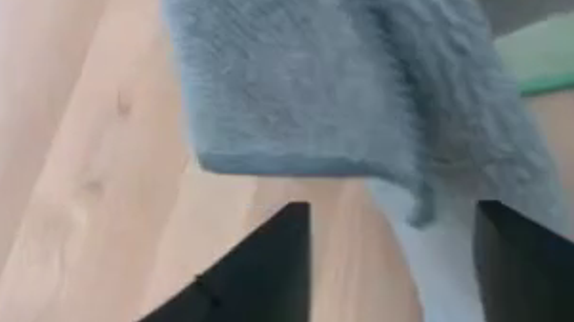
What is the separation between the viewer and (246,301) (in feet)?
0.232

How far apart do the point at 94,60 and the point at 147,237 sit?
0.129 metres

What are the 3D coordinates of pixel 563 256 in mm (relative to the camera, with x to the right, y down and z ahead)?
(37, 13, 79)

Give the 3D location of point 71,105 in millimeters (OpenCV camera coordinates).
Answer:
(-135, -35, 401)

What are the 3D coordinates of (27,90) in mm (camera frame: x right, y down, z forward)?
(-169, -47, 416)

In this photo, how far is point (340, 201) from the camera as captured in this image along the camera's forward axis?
325 millimetres

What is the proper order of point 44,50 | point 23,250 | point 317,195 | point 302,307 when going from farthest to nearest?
point 44,50, point 23,250, point 317,195, point 302,307

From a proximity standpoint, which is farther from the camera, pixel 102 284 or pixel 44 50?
pixel 44 50

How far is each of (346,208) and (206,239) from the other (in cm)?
7.8

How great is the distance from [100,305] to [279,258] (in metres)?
0.293

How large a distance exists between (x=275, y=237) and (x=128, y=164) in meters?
0.297

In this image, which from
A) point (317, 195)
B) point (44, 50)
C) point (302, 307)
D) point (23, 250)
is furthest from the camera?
point (44, 50)

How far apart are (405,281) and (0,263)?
9.35 inches

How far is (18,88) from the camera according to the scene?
1.374ft

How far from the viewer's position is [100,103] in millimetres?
394

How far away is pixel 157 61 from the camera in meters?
0.391

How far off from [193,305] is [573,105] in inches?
11.08

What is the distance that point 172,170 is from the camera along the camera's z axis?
36.2cm

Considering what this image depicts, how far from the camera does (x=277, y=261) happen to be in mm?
81

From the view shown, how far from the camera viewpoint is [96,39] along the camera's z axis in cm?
41.2

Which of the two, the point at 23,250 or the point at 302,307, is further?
the point at 23,250

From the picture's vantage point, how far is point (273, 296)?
0.244 ft
